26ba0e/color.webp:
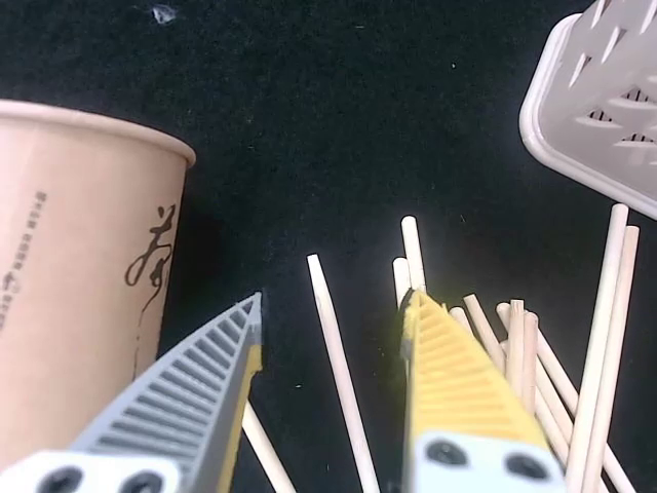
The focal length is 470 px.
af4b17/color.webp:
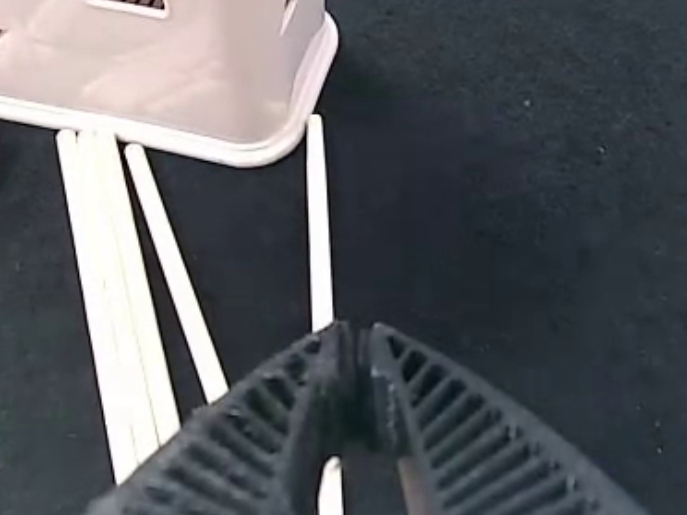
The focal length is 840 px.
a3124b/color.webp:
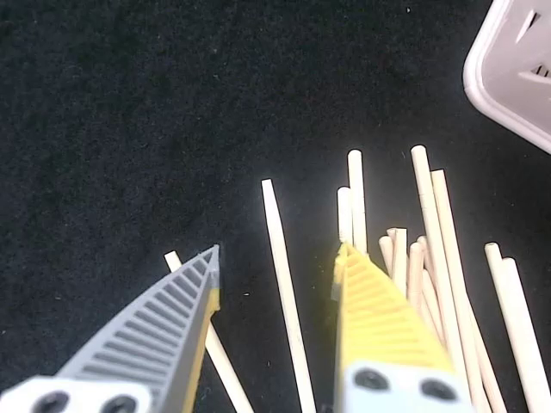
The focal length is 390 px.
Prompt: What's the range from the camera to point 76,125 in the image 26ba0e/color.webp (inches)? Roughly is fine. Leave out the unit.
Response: 4

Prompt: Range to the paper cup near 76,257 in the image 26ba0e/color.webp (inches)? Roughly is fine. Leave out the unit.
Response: 5

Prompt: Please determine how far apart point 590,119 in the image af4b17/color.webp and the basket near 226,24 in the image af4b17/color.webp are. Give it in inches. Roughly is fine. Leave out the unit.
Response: 4

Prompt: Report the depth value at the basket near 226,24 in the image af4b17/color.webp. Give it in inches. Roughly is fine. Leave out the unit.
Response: 8

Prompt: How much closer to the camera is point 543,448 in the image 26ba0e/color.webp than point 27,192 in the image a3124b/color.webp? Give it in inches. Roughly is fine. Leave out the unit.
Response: 3

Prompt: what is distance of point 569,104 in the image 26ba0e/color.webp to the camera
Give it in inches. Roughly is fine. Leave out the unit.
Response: 7

